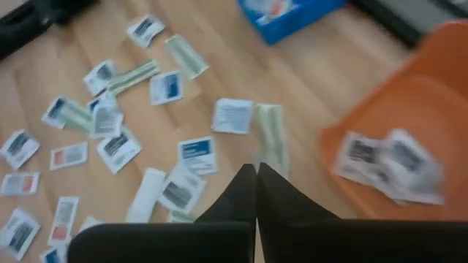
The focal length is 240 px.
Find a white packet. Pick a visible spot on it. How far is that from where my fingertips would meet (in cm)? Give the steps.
Where the fingertips would meet: pixel (254, 172), depth ≈ 10.9 cm
White packet: pixel (20, 185), depth ≈ 35.2 cm
Ahead = object depth − fingertip depth = 35.2 − 10.9 = 24.3 cm
Right of the fingertips ≈ -32.8 cm
Down from the fingertips ≈ 6.1 cm
Total distance = √(ahead² + right² + down²) = √(24.3² + (-32.8)² + 6.1²) = 41.3 cm
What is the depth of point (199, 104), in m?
0.338
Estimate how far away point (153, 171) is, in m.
0.318
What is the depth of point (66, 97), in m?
0.388
